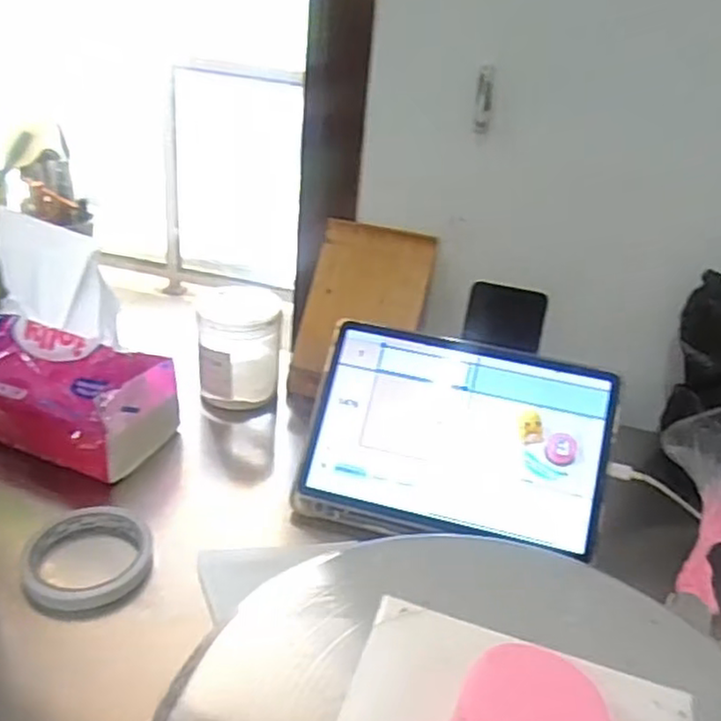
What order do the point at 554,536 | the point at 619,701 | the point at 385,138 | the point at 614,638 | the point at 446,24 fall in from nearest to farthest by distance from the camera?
the point at 619,701
the point at 614,638
the point at 554,536
the point at 446,24
the point at 385,138

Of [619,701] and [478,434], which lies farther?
[478,434]

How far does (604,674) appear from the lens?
32.2 centimetres

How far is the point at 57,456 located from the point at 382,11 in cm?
51.5

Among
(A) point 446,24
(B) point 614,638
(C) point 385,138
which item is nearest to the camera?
(B) point 614,638

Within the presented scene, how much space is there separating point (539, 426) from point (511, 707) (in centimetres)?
35.5

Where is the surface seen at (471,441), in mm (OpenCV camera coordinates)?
(96, 70, 593)

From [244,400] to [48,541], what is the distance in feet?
0.78

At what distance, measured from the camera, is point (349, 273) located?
0.76 meters

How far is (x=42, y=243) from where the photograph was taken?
1.941 ft

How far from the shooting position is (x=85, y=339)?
0.62 m

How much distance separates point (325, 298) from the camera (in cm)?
76.2

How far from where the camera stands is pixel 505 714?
25.1cm

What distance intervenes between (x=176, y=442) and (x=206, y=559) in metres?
0.17

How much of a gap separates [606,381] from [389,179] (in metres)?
0.32

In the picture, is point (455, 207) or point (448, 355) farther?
point (455, 207)

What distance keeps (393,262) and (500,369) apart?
201 mm

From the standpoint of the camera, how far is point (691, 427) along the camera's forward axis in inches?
24.22

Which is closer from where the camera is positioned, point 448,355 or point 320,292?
point 448,355

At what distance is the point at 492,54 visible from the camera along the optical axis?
0.67m

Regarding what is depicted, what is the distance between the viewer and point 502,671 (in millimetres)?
267

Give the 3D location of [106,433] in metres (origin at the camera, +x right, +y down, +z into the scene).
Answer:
(-0.219, 0.063, 0.593)

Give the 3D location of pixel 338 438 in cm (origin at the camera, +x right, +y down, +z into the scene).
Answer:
(-1.9, 6.9, 60.6)
